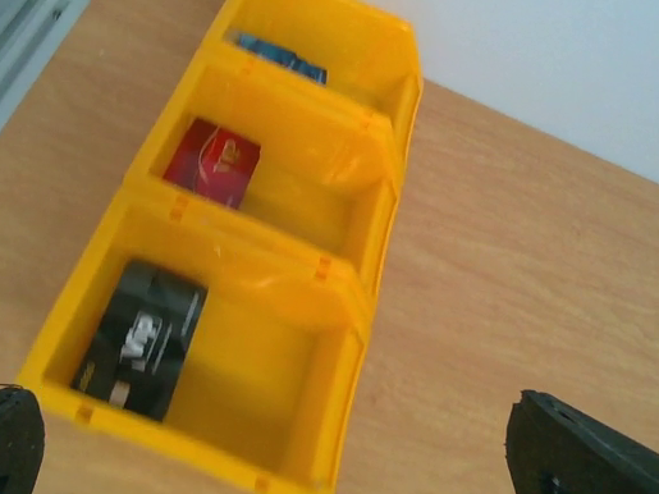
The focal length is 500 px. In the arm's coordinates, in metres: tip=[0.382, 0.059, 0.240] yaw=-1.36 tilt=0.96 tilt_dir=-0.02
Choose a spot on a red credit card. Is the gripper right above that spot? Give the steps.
Red credit card: pixel (214, 161)
Spot straight below the gripper: (170, 461)
Offset right in the image ≈ 0.017 m
Offset up in the image ≈ 0.202 m
Image right, in the arm's axes = (cos(yaw), sin(yaw)) = (cos(-1.36), sin(-1.36)) = (0.209, -0.978)
Image up, in the arm's axes = (-sin(yaw), cos(yaw)) = (0.978, 0.209)
Move = offset right * image right + offset up * image up = 0.017 * (0.209, -0.978) + 0.202 * (0.978, 0.209) = (0.201, 0.026) m
Target = tip + move = (0.382, 0.059) + (0.201, 0.026) = (0.583, 0.085) m
Distance to move = sqrt(0.201^2 + 0.026^2) = 0.203 m
Lined up (within 0.02 m)? 0.203 >= 0.02, so no
